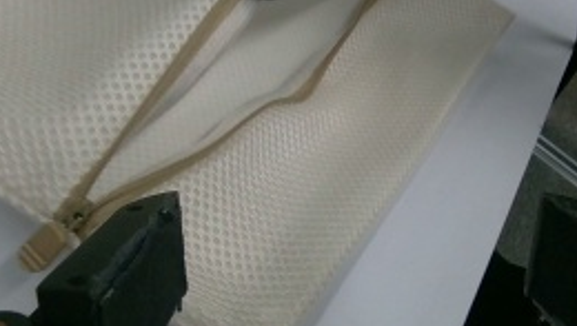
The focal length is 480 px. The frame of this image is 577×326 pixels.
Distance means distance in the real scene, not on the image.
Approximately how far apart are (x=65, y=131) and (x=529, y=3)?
1.152 feet

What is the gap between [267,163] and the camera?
22.1cm

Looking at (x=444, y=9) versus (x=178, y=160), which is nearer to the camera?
(x=178, y=160)

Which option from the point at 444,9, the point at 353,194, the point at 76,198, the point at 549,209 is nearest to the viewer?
the point at 549,209

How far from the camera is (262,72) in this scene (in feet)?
0.815

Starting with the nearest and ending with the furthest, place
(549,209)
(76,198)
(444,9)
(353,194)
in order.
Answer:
(549,209), (76,198), (353,194), (444,9)

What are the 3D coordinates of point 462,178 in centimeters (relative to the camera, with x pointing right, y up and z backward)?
(9.6, -0.9, -26.0)

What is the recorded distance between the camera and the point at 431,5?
316mm

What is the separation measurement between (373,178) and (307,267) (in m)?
0.061

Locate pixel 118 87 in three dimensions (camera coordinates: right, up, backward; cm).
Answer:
(-6.4, 2.8, -18.9)

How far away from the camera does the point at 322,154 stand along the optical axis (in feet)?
0.771

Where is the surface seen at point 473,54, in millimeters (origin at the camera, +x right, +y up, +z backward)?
(121, 71, -311)

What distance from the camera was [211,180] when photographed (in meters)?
0.204

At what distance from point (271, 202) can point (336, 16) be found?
0.132 metres

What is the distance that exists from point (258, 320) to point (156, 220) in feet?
0.360

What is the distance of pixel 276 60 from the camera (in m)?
0.254

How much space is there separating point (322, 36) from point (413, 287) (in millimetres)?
144

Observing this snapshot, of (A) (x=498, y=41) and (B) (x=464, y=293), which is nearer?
(B) (x=464, y=293)

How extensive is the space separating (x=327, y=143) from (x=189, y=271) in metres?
0.094

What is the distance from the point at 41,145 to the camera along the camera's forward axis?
0.181 m

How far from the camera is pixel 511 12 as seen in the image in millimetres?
345

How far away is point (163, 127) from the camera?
0.215 m

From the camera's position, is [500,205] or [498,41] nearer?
[500,205]
